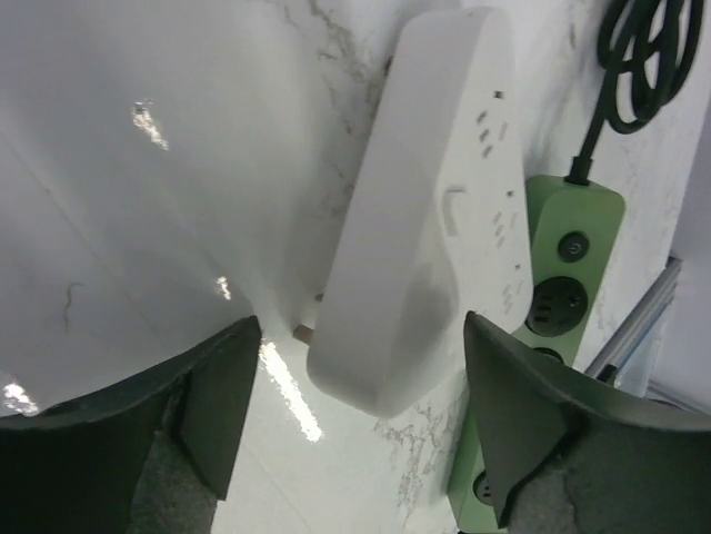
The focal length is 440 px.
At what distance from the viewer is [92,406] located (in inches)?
2.88

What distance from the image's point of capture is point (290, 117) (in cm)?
13.4

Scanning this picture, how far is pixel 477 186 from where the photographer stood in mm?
148

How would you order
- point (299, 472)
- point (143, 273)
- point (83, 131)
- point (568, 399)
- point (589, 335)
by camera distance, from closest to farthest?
point (568, 399)
point (83, 131)
point (143, 273)
point (299, 472)
point (589, 335)

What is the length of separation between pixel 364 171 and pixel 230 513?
150mm

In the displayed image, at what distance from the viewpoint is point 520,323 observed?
0.727 feet

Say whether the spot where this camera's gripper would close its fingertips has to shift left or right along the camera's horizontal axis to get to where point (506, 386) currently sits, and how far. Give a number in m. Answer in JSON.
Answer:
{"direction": "right", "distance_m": 0.036}

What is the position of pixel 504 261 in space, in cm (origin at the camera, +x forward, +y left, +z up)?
(18.4, -6.0, 0.3)

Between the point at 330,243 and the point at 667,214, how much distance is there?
46.2 cm

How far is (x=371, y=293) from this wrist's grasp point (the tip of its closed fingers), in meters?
0.021

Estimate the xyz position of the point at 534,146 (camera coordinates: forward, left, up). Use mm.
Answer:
(236, -94, 67)

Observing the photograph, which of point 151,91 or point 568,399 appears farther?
point 151,91

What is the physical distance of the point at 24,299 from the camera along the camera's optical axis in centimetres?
10.5

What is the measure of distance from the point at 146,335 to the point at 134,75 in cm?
7.1

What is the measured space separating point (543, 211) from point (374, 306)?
0.425 feet

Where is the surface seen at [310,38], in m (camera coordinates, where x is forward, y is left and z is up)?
(0.129, 0.015, 0.069)

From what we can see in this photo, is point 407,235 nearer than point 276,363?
Yes

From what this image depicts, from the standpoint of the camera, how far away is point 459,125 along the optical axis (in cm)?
13.0

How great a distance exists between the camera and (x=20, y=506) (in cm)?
5.2

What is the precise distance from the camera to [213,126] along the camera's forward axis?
0.393ft

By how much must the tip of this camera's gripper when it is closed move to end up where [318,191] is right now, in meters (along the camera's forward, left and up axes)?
(0.002, 0.013, 0.045)

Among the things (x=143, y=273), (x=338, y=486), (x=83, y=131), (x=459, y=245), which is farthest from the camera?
(x=338, y=486)

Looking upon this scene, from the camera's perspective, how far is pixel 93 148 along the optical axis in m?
0.103

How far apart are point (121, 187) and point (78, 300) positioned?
3.2 centimetres

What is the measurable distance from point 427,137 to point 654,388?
828mm

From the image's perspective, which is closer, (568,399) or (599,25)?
(568,399)

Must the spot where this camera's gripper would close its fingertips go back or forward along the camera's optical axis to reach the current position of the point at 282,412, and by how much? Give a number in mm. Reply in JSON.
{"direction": "forward", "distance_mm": 30}
